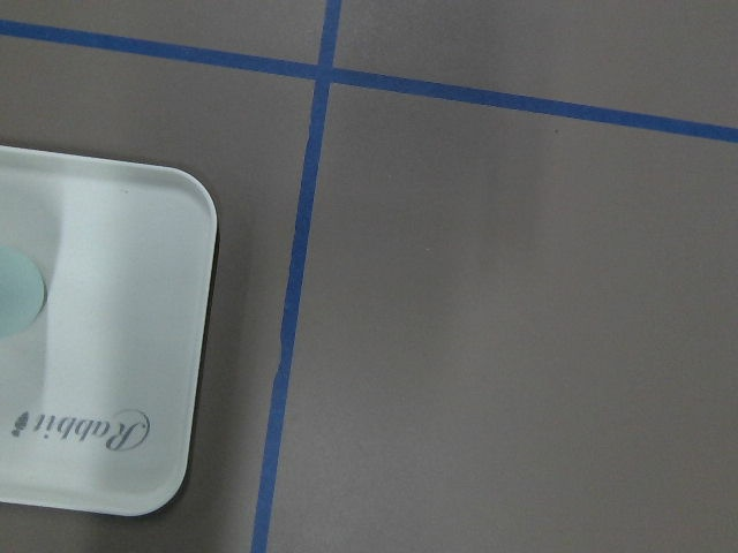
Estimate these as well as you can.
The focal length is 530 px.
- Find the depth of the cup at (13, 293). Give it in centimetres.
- The cup at (13, 293) is at a depth of 34.9 centimetres.
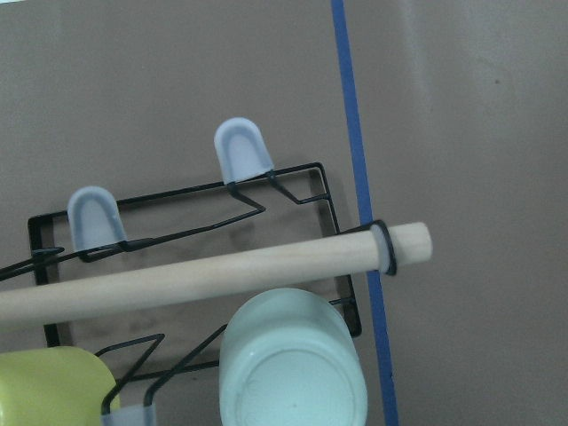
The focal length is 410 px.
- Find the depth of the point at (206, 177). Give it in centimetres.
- The point at (206, 177) is at a depth of 32.8 centimetres.
